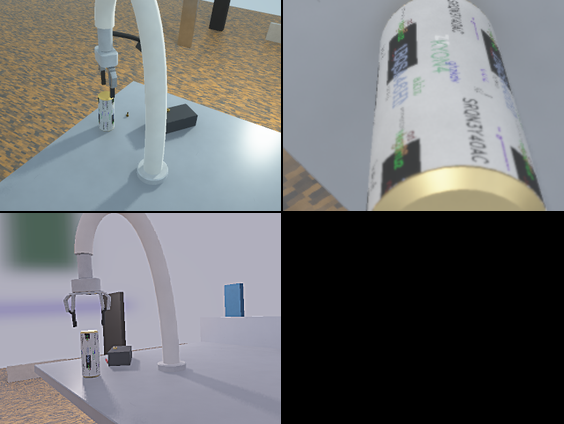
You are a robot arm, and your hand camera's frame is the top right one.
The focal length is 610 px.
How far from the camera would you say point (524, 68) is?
291 mm

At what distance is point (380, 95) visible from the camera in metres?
0.221

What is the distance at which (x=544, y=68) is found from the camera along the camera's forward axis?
11.48 inches

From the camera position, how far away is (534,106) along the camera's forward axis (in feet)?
0.992

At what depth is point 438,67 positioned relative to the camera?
208mm

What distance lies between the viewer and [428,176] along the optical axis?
159 mm

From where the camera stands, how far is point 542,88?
11.69 inches

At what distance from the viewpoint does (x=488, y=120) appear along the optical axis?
0.598ft
